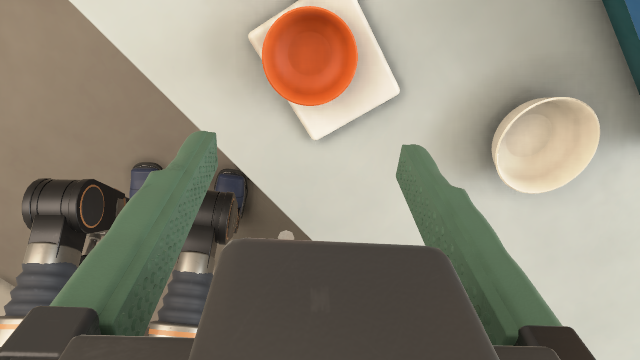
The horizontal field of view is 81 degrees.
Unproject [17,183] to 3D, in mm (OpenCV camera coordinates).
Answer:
(-953, 11, 1180)

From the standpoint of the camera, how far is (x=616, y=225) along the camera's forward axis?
0.457 metres

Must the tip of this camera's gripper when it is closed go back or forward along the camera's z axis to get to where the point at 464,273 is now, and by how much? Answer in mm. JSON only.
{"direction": "back", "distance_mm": 67}

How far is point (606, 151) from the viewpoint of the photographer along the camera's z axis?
1.349 ft

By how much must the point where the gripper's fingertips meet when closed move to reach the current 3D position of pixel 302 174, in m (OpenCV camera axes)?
(-0.014, 0.005, 0.240)

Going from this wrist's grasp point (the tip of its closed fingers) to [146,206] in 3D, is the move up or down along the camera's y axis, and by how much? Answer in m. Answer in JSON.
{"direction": "down", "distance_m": 0.019}

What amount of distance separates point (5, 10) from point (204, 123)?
980mm

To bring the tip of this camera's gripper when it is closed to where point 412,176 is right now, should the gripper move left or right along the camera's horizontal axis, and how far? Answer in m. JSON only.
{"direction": "right", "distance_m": 0.042}

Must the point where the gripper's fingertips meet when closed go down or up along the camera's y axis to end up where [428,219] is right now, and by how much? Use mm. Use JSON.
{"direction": "down", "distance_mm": 25}

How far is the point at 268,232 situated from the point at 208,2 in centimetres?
103.4

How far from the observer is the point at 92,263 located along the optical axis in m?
0.087

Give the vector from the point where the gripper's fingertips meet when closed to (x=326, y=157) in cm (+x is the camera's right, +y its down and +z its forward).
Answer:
(1.2, -1.3, 23.2)

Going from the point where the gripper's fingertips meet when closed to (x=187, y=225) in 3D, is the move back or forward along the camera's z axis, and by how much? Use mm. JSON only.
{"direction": "back", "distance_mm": 46}

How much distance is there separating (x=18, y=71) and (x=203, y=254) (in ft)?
2.665

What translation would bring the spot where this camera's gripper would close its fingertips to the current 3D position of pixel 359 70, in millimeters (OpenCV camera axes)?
(42, -91, 183)

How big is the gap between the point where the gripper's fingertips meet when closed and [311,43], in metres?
0.197

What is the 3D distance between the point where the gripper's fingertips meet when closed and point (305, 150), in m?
0.229

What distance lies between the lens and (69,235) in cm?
73.1

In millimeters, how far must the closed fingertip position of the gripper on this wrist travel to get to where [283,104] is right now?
217

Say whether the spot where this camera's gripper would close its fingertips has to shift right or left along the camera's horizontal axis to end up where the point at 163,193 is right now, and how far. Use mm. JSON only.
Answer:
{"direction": "left", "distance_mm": 43}
